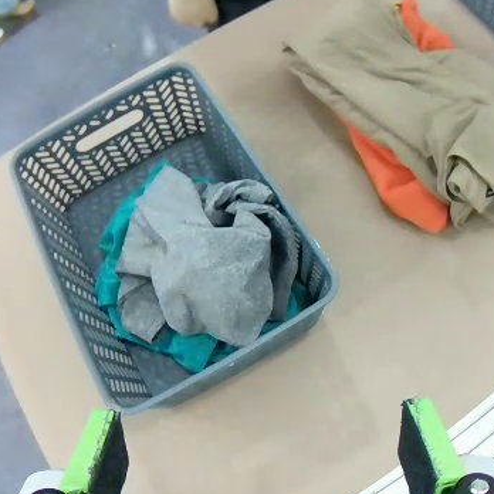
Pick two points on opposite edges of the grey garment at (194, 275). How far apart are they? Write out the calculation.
True size ≈ 13.5 cm
Opposite edges: (192, 333), (199, 193)
Size in pixels = √((199 − 192)² + (333 − 193)²) = 140 px
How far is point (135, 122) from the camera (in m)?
0.563
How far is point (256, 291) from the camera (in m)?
0.438
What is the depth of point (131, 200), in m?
0.551
